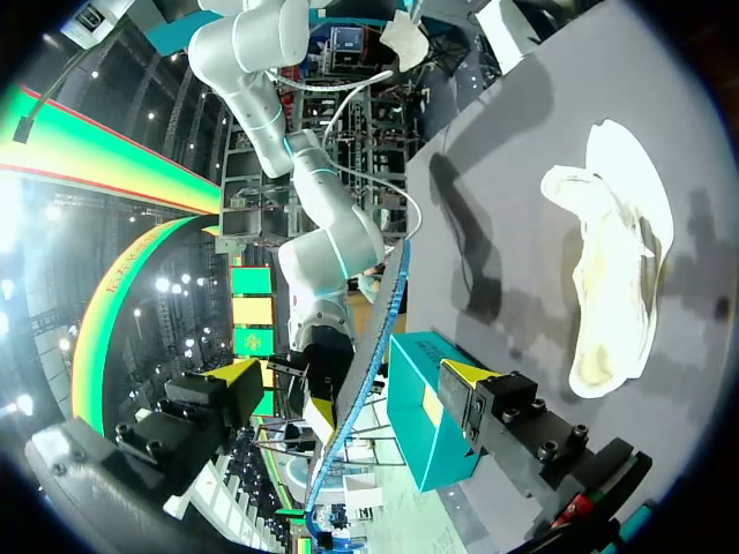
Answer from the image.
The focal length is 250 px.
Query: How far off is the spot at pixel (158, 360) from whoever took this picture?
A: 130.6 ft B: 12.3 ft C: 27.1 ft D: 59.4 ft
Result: B
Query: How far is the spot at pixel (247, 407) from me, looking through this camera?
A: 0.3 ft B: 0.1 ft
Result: A
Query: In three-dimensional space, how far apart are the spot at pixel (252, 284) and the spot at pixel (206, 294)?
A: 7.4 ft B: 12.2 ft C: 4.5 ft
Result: C
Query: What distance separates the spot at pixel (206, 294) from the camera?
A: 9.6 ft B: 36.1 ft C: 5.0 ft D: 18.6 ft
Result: D
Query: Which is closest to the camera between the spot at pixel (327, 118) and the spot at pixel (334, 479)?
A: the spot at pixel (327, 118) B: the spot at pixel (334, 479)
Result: A
